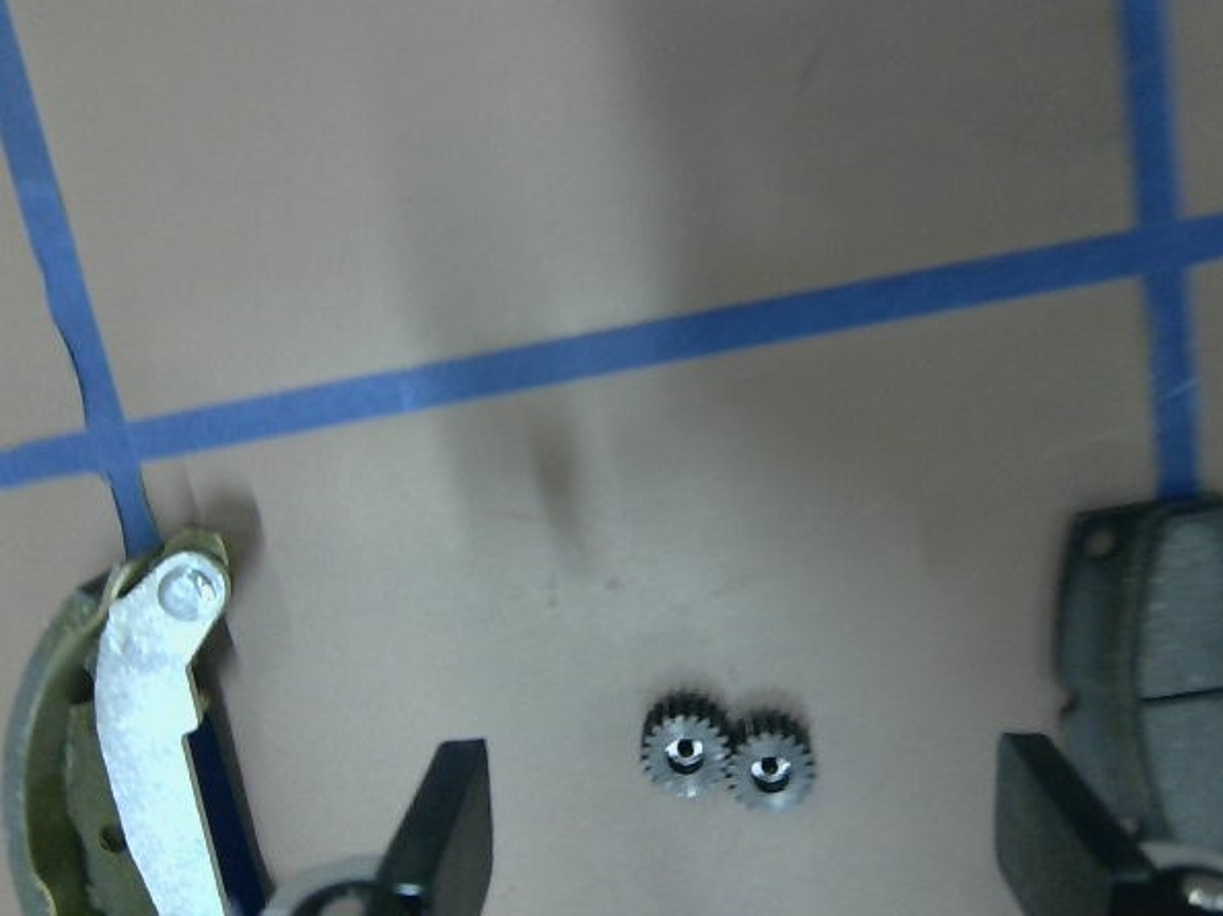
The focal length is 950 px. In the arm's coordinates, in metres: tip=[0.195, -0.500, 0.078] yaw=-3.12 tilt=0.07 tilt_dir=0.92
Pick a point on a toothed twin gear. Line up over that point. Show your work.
Toothed twin gear: at (717, 754)
Where the gripper would land: (730, 628)
Gap right in the picture ≈ -0.003 m
Gap up in the picture ≈ -0.029 m
Picture right, in the arm's axes = (cos(yaw), sin(yaw)) = (cos(-3.12), sin(-3.12)) = (-1.000, -0.022)
Picture up, in the arm's axes = (-sin(yaw), cos(yaw)) = (0.022, -1.000)
Move = gap right × picture right + gap up × picture up = -0.003 × (-1.000, -0.022) + (-0.029) × (0.022, -1.000) = (0.002, 0.029) m
Goal = tip + move = (0.195, -0.500) + (0.002, 0.029) = (0.197, -0.471) m
Distance to move = √(0.002² + 0.029²) = 0.029 m
Already lined up (within 0.02 m)? 0.029 ≥ 0.02, so no
